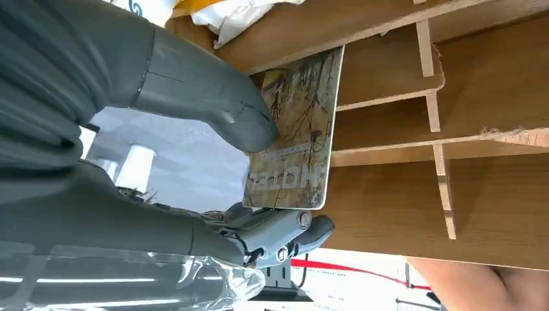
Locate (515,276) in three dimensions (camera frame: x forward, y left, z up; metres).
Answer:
(0.538, -0.467, -0.231)

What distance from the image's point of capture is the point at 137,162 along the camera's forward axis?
106.83 inches

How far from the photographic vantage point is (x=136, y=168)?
2.686m

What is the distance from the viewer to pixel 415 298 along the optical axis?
538.2 centimetres

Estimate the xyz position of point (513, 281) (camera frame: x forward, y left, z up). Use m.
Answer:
(0.538, -0.462, -0.240)

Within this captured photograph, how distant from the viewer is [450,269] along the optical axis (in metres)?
0.544

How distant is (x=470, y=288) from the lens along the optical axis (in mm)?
533

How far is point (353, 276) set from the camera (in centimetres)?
520.2

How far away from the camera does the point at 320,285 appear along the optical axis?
547.7 centimetres

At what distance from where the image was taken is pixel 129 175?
8.646 feet

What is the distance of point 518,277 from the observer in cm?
53.5
